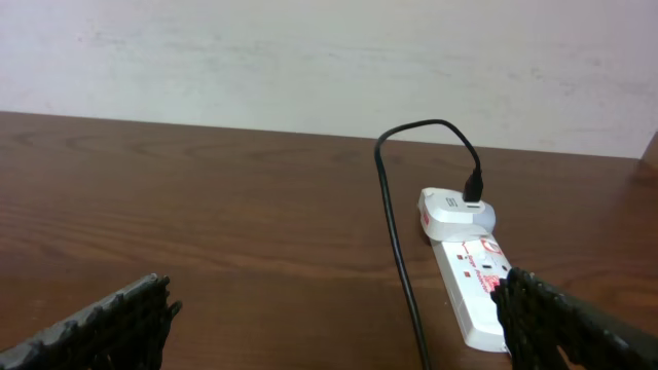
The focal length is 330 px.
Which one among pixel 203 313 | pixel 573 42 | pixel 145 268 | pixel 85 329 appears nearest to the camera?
pixel 85 329

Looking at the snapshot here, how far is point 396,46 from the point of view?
0.526m

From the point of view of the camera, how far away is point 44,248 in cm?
33.2

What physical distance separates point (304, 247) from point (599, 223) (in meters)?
0.367

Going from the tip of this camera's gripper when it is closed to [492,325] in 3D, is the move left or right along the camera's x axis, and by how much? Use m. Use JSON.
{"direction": "right", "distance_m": 0.127}

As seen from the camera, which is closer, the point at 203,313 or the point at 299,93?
the point at 203,313

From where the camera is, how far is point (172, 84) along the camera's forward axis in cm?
58.1

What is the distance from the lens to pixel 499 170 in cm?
51.8

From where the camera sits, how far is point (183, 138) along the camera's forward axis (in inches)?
22.28

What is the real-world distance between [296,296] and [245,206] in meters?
0.153

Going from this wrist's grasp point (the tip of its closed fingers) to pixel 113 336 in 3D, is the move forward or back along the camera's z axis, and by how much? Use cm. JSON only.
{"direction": "back", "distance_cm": 2.5}

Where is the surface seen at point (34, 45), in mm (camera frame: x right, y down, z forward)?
(-497, -235, 563)

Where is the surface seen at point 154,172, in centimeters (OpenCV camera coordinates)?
(-24.0, -1.6, 46.5)

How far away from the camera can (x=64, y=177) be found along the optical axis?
445 millimetres

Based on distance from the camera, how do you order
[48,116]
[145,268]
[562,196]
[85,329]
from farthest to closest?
1. [48,116]
2. [562,196]
3. [145,268]
4. [85,329]

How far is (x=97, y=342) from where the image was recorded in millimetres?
66

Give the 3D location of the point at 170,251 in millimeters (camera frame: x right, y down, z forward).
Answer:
(-157, 68, 334)

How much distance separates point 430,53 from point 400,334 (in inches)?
16.99

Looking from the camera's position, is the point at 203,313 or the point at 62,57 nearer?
the point at 203,313

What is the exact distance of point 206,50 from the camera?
54.9 cm

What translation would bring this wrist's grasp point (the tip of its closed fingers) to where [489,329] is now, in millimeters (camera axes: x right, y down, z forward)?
(123, 75, 153)

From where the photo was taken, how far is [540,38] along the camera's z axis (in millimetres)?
505

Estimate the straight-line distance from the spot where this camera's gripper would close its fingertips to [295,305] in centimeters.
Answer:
20.4

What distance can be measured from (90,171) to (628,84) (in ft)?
2.711

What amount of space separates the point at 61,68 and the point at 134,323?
697 millimetres

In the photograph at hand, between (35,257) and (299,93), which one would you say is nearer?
(35,257)

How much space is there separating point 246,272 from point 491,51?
1.603 ft
